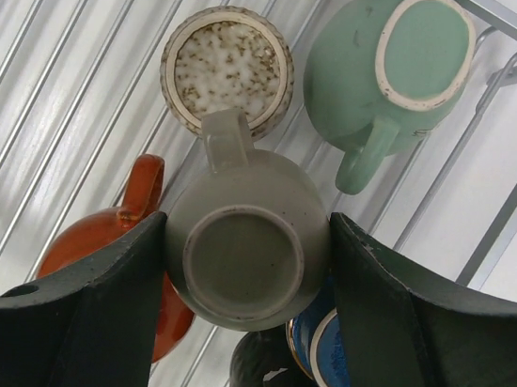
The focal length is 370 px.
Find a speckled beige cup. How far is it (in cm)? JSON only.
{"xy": [227, 58], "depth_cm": 17.9}
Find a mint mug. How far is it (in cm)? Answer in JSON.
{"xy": [389, 60], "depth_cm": 15.7}
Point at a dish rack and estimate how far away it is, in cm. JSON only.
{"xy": [68, 21], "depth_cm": 25.3}
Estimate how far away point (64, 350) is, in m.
0.065
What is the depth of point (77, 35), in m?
0.255
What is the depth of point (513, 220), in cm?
17.4
